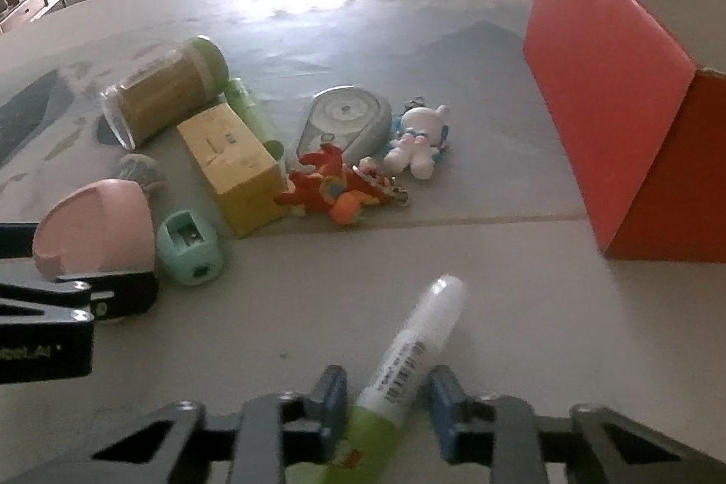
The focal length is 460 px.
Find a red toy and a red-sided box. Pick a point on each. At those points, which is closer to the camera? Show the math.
Red toy: pixel (336, 189), depth ≈ 20.2 cm
Red-sided box: pixel (702, 111), depth ≈ 13.0 cm
Depths: 13.0 < 20.2
Answer: red-sided box
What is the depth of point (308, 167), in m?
0.215
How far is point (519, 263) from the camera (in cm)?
20.4
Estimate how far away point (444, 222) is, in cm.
21.7
